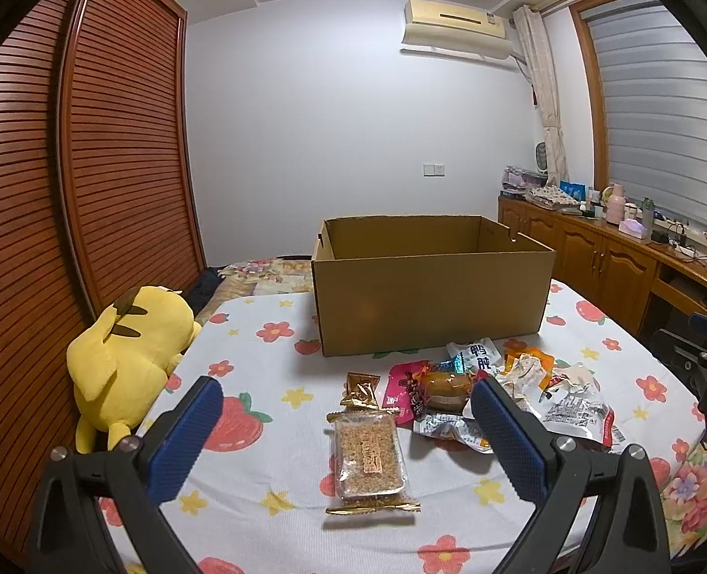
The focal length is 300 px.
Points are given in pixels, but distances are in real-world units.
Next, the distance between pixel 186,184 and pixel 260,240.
112.0 centimeters
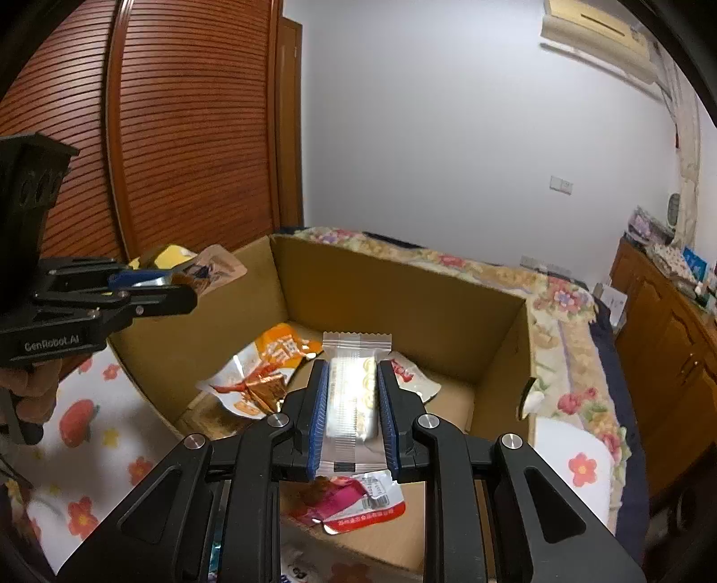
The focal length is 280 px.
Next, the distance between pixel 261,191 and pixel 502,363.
111.4 centimeters
